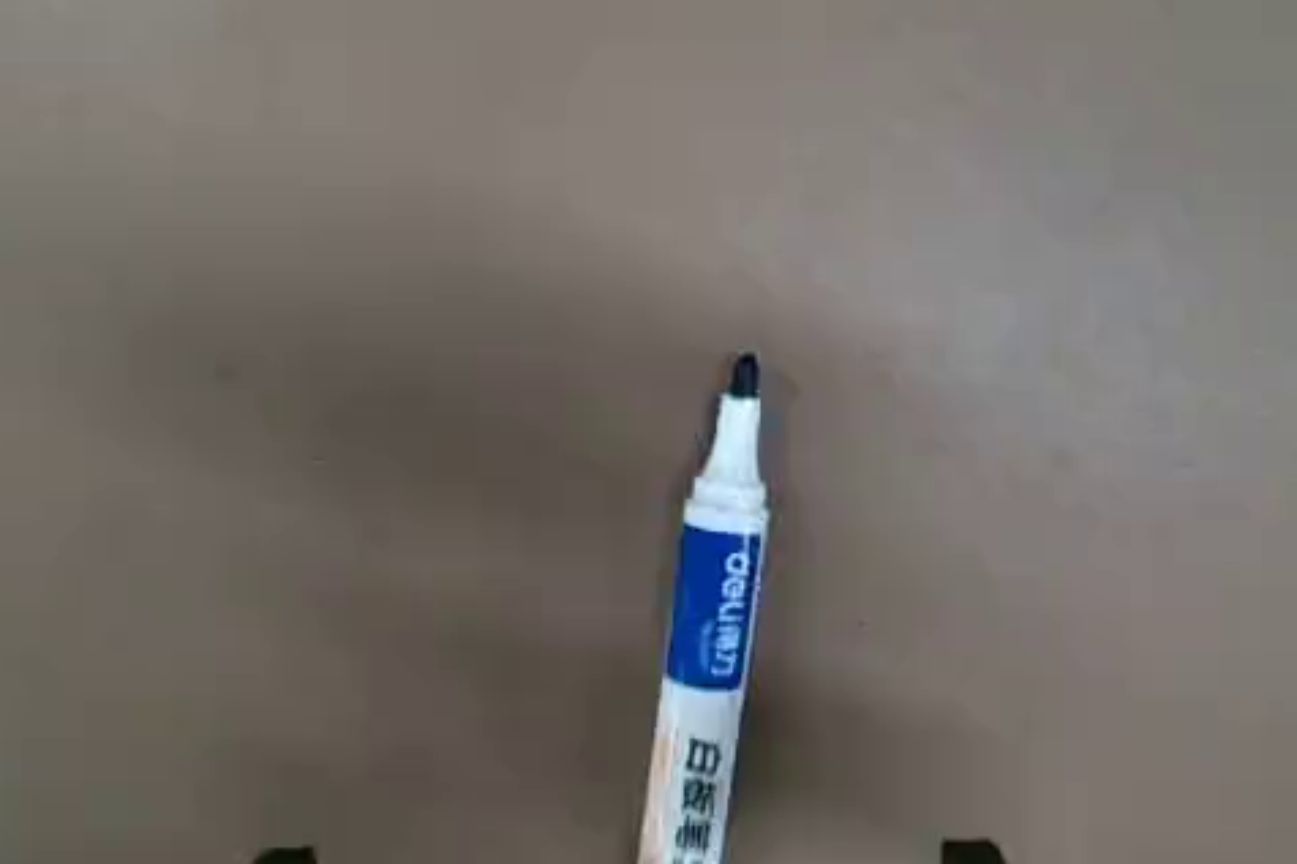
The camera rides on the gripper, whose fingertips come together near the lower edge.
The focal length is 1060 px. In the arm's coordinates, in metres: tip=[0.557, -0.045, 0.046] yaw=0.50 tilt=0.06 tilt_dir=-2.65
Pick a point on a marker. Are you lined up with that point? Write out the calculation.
Marker: at (696, 748)
Spot straight below the gripper: (662, 765)
Gap right in the image ≈ 0.006 m
Gap up in the image ≈ 0.003 m
Image right, in the arm's axes = (cos(yaw), sin(yaw)) = (cos(0.50), sin(0.50)) = (0.878, 0.479)
Image up, in the arm's axes = (-sin(yaw), cos(yaw)) = (-0.479, 0.878)
Move = gap right × image right + gap up × image up = 0.006 × (0.878, 0.479) + 0.003 × (-0.479, 0.878) = (0.004, 0.006) m
New position = tip + move = (0.557, -0.045) + (0.004, 0.006) = (0.561, -0.039) m
Distance to move = √(0.004² + 0.006²) = 0.007 m
Lined up (within 0.02 m)? 0.007 < 0.02, so yes
